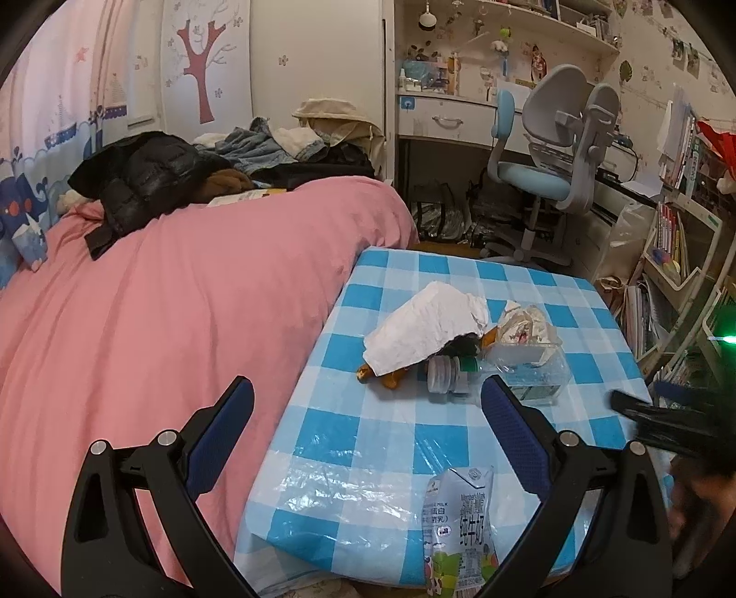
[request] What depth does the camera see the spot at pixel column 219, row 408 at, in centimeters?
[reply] It's roughly 8.2 cm from the lens.
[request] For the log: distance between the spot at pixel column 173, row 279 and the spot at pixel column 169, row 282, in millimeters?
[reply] approx 9 mm
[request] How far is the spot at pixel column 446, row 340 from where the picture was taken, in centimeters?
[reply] Somewhere near 24.8 cm.
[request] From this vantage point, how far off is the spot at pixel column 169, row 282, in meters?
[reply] I'd say 0.366 m.
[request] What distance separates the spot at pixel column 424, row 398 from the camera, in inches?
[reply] Looks like 11.5 in.
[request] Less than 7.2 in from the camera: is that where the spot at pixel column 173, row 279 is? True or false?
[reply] false
